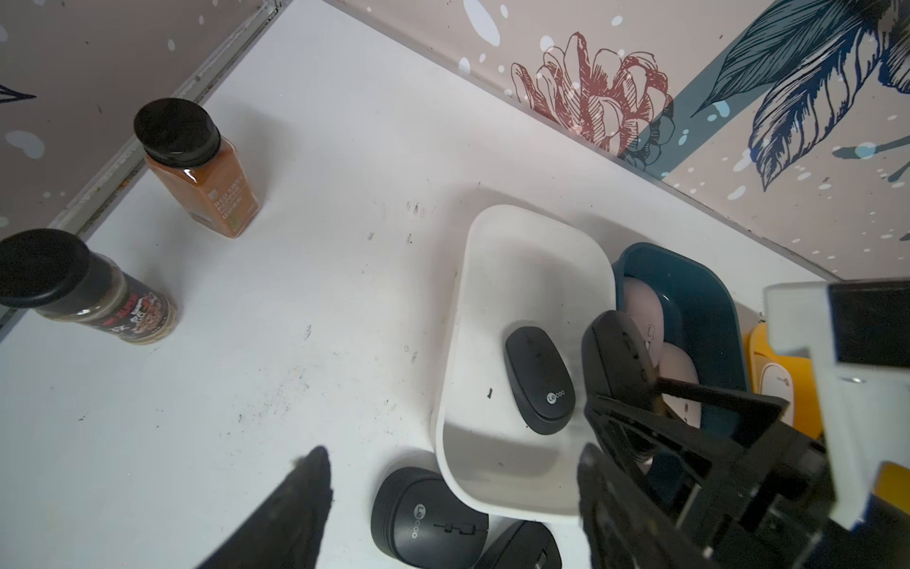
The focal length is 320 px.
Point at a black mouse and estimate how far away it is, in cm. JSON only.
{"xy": [535, 368], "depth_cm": 31.3}
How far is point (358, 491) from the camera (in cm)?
26.1
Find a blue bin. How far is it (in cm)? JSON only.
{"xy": [699, 309], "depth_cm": 39.3}
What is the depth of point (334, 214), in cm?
33.0
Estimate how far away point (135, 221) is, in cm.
27.4
